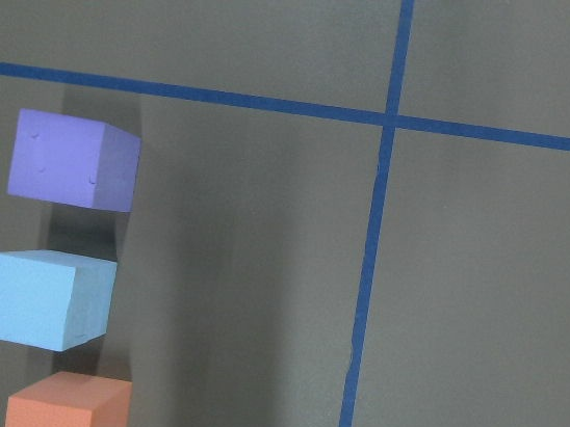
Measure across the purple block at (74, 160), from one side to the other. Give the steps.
Physical span: about 6.0 cm
Edge pixels: (67, 205), (81, 118)
Apparent span = sqrt((81 - 67)^2 + (205 - 118)^2) = 88 px
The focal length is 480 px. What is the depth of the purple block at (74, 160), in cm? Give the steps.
Depth = focal length * physical span / apparent span = 480 * 6.0 / 88 = 32.7 cm
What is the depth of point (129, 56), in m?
0.385
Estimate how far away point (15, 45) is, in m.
0.387
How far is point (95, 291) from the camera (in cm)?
36.2
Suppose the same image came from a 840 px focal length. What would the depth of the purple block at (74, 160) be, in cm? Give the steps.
Depth = focal length * physical span / apparent span = 840 * 6.0 / 88 = 57.3 cm
